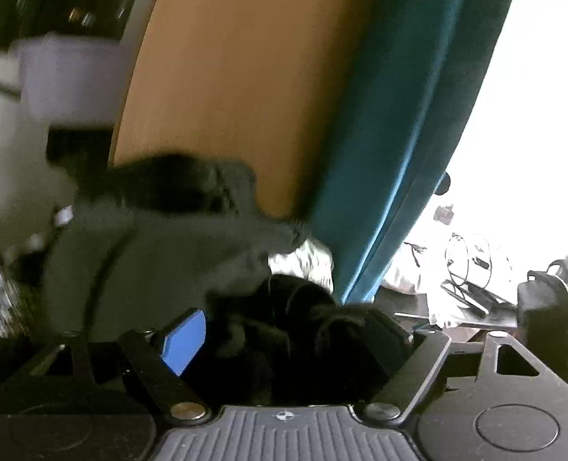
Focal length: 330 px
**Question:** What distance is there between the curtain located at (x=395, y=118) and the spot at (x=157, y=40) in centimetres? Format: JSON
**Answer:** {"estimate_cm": 28}

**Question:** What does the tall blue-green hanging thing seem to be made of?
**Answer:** Fabric

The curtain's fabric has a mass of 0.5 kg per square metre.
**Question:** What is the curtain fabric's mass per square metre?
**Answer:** The curtain fabric's mass is 0.5 kg per square metre.

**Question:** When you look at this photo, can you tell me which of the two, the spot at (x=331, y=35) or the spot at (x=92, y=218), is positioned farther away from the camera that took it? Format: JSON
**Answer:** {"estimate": "spot at (x=331, y=35)"}

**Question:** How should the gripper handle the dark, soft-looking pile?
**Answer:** Pinch a loose fold gently and lift slowly so that it doesn't snag.

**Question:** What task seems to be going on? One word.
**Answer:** Tidying

